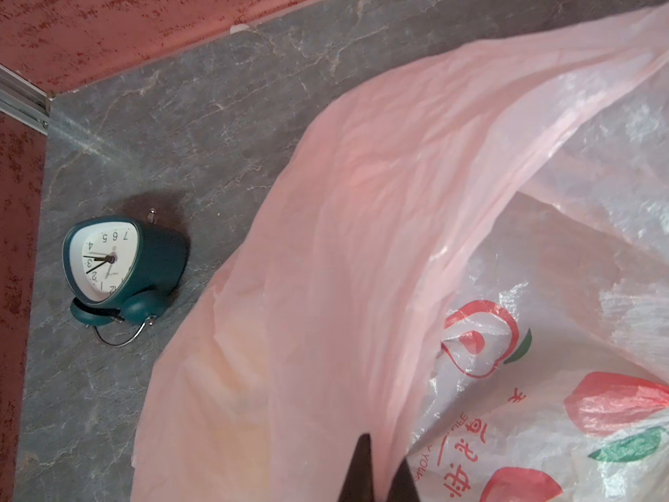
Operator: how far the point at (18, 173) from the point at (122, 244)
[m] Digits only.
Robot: 0.296
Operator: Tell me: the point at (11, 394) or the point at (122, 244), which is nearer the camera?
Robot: point at (122, 244)
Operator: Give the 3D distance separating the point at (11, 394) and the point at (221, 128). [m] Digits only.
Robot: 0.373
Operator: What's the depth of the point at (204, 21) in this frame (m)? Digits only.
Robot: 0.442
